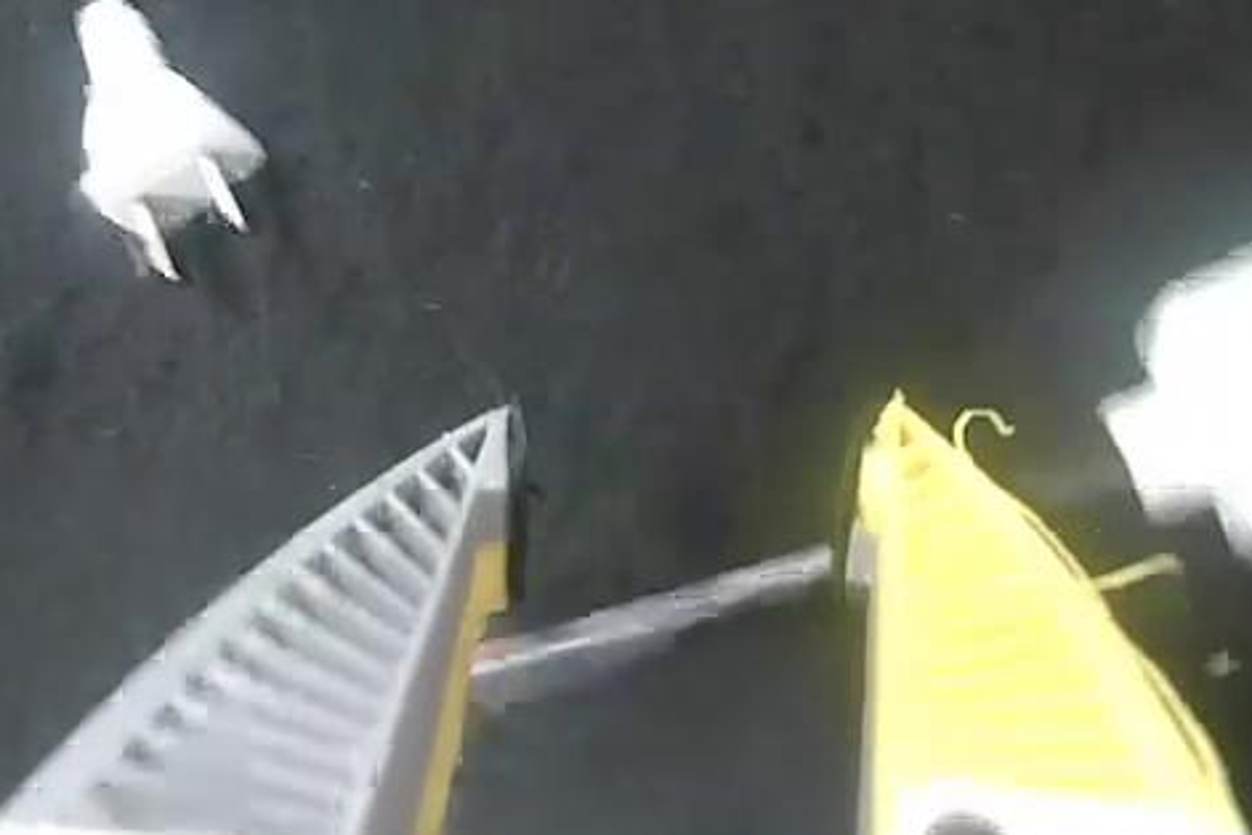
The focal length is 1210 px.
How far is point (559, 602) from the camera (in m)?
0.16
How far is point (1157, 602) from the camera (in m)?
0.14
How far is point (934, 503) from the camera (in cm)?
10.9
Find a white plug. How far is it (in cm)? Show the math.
Position in the image: (163, 152)
Edges: (85, 193), (197, 88)
Size in pixels = sqrt((197 - 85)**2 + (193 - 88)**2) = 154 px
Actual size ~ 2.5 cm
Depth = focal length * actual size / size in pixels = 1210 * 2.5 / 154 = 19.6 cm
